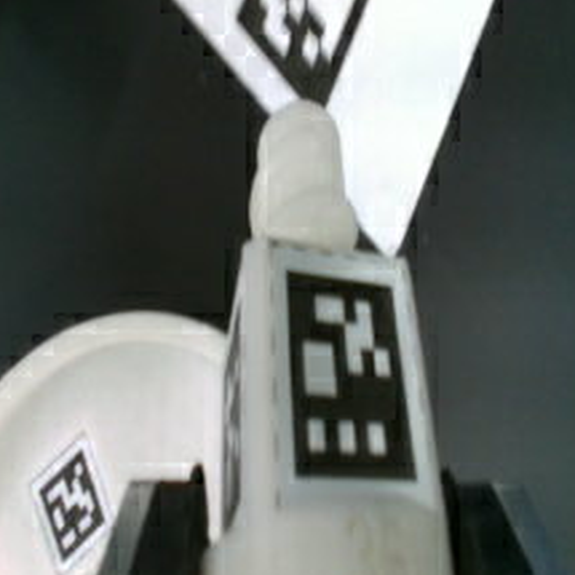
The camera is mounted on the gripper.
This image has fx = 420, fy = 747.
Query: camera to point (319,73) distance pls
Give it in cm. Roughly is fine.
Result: 20
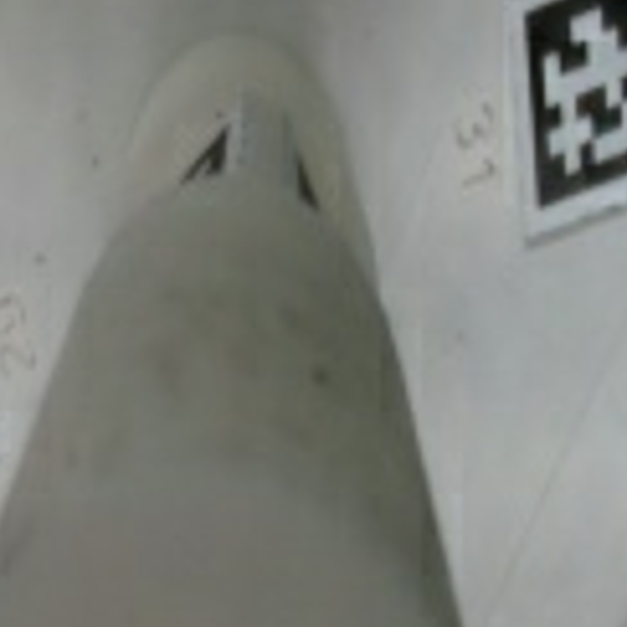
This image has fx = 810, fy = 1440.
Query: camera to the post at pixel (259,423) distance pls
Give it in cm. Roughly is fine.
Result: 6
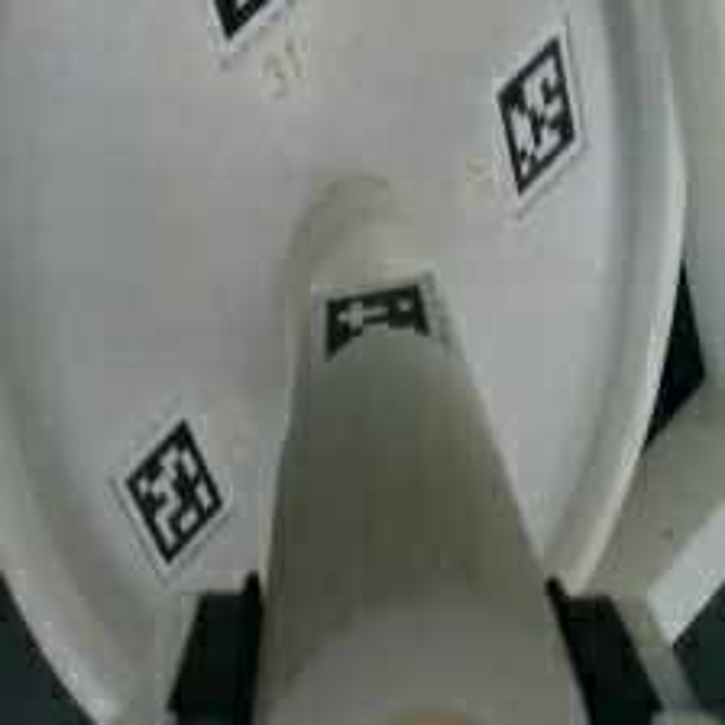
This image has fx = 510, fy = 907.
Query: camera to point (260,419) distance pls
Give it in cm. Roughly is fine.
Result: 16
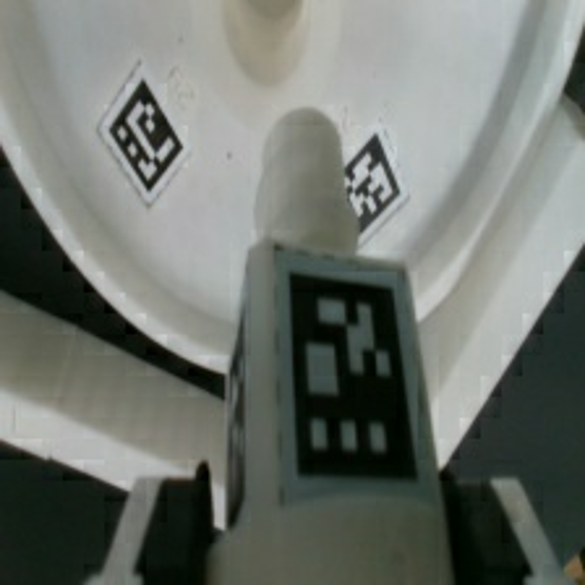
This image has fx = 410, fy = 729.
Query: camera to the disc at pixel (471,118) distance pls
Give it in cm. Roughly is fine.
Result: 16
